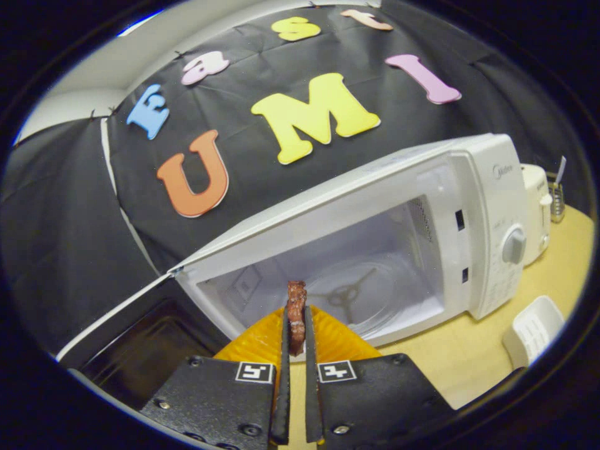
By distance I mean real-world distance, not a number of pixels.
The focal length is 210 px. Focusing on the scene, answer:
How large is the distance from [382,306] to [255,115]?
0.680 m

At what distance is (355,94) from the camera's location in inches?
19.61

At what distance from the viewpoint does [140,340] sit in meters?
0.124

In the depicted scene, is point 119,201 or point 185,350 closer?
point 185,350

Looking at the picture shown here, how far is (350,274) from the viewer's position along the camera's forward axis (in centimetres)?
39.8

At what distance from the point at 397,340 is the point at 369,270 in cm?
17.4

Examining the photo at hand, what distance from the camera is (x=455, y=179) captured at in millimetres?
142

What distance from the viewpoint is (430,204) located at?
0.159 m

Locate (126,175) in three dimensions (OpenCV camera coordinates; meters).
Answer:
(-0.690, -0.234, 0.556)

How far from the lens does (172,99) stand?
1.681 ft

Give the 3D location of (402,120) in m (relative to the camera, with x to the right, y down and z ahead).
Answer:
(0.323, -0.369, 0.489)

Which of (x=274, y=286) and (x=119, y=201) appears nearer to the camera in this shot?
(x=274, y=286)

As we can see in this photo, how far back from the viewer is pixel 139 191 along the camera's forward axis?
0.582 meters

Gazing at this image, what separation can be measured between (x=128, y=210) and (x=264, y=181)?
583mm

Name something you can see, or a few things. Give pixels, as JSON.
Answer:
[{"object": "glass turntable", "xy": [349, 293]}, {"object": "small white tray", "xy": [533, 325]}, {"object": "wooden table", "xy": [449, 369]}, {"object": "white microwave", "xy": [474, 205]}, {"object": "wire rack", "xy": [557, 194]}, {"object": "white toaster", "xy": [533, 199]}]

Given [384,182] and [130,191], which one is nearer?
[384,182]

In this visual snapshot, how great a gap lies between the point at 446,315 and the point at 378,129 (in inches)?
22.46

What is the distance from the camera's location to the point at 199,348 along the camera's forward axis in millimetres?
179
